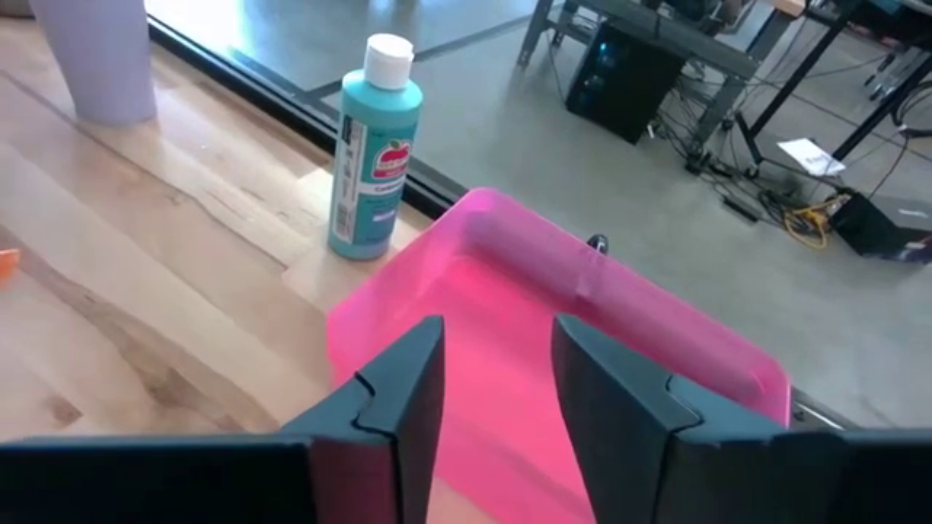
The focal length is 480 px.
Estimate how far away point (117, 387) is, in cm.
25.9
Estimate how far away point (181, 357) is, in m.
0.280
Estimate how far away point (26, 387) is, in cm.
24.8
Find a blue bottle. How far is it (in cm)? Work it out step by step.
Pixel: (383, 96)
Opposite edges: (338, 143), (410, 150)
Apparent size = √((410 − 338)² + (150 − 143)²) = 72 px
Real size ≈ 4.6 cm
Depth = focal length × real size ÷ apparent size = 480 × 4.6 ÷ 72 = 30.7 cm
